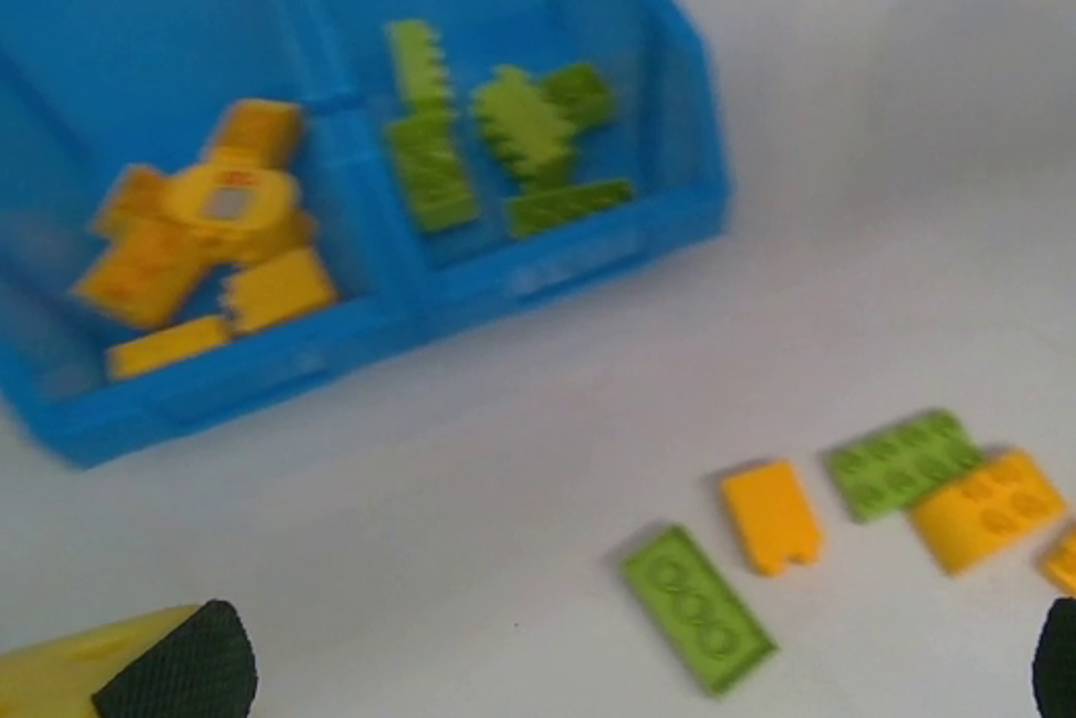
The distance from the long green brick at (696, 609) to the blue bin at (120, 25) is 16 inches.
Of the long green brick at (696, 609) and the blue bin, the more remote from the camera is the blue bin.
